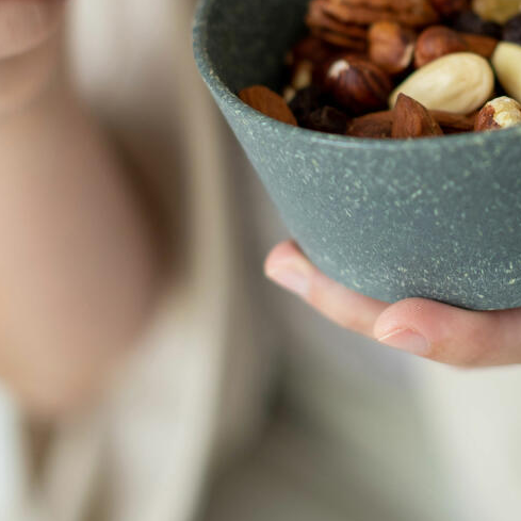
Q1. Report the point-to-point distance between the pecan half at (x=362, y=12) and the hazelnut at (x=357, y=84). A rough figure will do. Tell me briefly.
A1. About 29 mm, straight-line.

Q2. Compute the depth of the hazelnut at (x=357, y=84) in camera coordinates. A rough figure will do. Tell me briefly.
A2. 366 mm.

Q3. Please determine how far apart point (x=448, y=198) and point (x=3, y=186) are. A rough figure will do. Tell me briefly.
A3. Somewhere around 254 mm.

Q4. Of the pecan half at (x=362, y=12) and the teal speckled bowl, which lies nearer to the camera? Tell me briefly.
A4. The teal speckled bowl, it seems.

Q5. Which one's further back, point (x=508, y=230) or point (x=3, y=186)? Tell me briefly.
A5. That's point (x=3, y=186).

